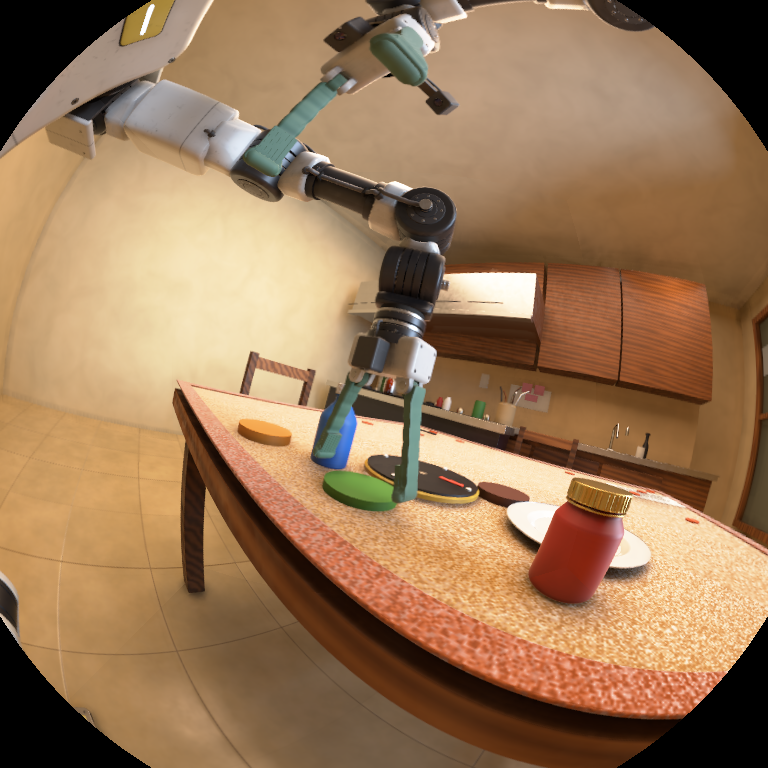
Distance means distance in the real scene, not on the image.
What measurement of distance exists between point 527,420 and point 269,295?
3009 millimetres

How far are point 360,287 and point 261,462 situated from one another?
10.161 feet

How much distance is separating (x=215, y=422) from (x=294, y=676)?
814 millimetres

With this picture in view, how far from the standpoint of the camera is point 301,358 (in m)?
3.05

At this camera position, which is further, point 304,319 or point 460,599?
point 304,319

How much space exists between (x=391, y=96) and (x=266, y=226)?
181.1cm

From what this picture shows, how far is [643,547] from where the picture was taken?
0.20 m

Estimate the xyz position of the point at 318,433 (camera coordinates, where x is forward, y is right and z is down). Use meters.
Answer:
(0.398, -0.099, 0.075)

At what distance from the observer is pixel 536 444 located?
191.5 cm

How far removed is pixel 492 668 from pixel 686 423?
3.15 metres

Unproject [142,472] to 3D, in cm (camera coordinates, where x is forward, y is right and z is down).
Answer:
(118.1, -155.3, 56.9)

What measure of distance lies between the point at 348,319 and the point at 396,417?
5.519 feet

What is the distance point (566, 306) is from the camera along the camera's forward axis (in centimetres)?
216.4

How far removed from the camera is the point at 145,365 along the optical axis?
1.74 metres

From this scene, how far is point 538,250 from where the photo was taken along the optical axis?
2.55m

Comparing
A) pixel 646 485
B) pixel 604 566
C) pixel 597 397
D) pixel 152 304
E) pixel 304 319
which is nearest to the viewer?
pixel 604 566

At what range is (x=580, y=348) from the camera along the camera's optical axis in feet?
6.66

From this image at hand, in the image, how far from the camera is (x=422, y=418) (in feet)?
7.31

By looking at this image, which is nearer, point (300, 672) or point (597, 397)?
point (300, 672)

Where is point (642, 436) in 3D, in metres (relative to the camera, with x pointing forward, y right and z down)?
(1.708, 2.468, 0.501)

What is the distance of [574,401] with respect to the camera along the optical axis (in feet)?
7.36

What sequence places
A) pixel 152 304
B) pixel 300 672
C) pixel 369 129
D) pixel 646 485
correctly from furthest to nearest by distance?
pixel 152 304, pixel 369 129, pixel 646 485, pixel 300 672

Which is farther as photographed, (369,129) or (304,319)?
(304,319)
